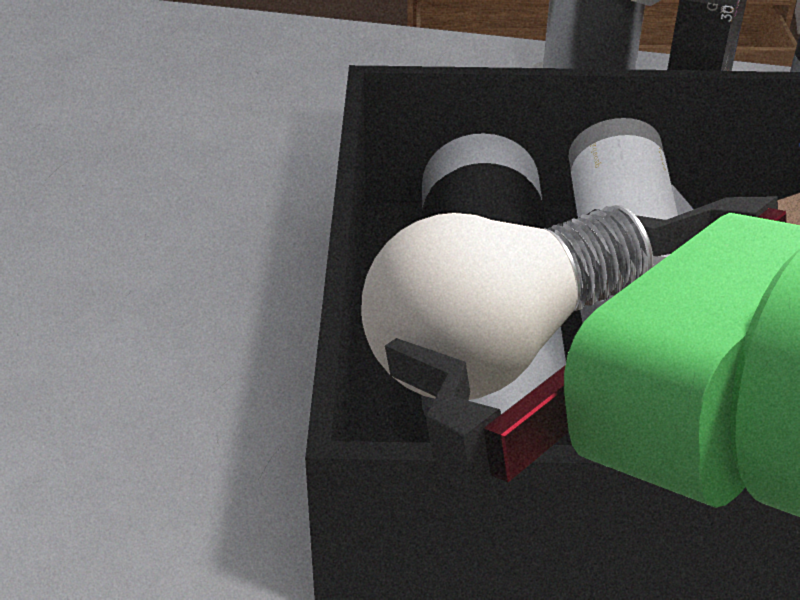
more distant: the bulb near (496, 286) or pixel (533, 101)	Pixel (533, 101)
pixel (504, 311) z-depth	28.6 centimetres
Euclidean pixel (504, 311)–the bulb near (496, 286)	0.7 centimetres
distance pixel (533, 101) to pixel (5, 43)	58.5 centimetres
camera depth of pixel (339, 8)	297.2 centimetres
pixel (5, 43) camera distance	112.7 centimetres
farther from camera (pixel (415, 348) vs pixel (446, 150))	Pixel (446, 150)
